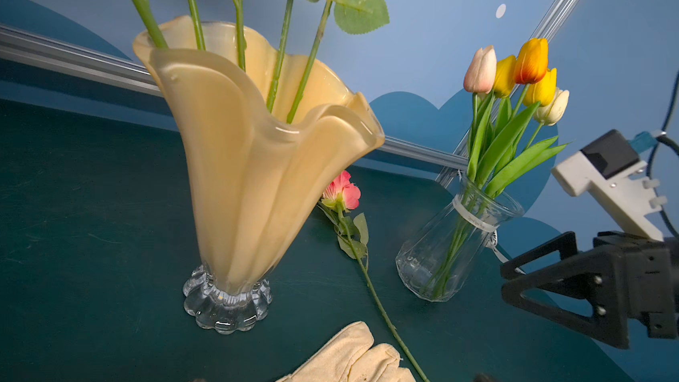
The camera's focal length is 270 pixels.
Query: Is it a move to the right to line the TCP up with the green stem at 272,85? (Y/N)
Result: N
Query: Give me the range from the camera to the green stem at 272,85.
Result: 21.5 cm
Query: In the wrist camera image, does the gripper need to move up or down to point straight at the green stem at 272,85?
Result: Up
